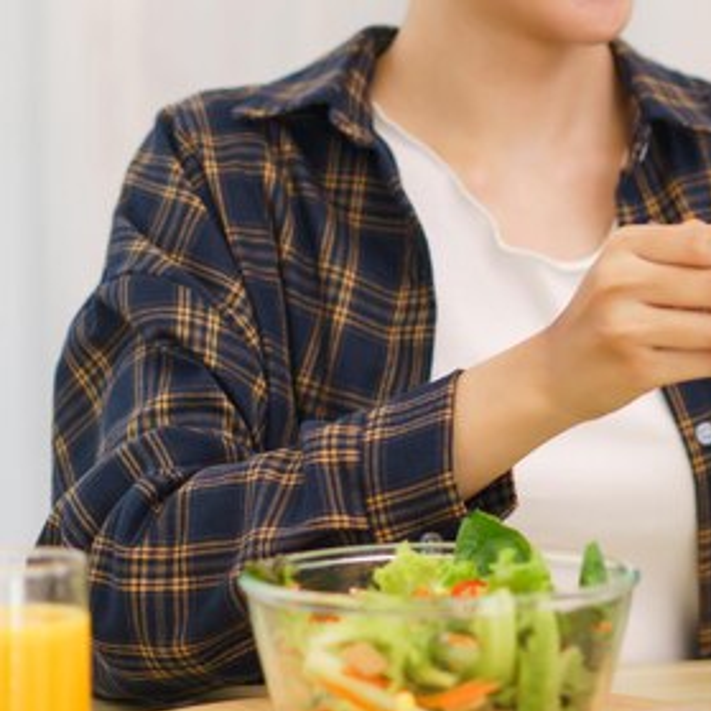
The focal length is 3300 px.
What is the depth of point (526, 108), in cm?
230.9
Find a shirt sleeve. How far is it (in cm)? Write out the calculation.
Pixel: (210, 444)
Endpoints: (159, 123), (245, 679)
Span in the image = sqrt((245 - 159)^2 + (679 - 123)^2) = 563 px
True span ≈ 34.0 cm
Distance from the camera = focal length * true span / span in the image = 3300 * 34.0 / 563 = 199.3 cm
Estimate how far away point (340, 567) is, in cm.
175.7
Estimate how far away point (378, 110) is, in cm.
230.3
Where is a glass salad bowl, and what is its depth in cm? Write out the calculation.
Pixel: (439, 663)
Endpoints: (261, 663), (612, 663)
Span in the image = 612 - 261 = 351 px
True span ≈ 17.0 cm
Distance from the camera = focal length * true span / span in the image = 3300 * 17.0 / 351 = 159.8 cm
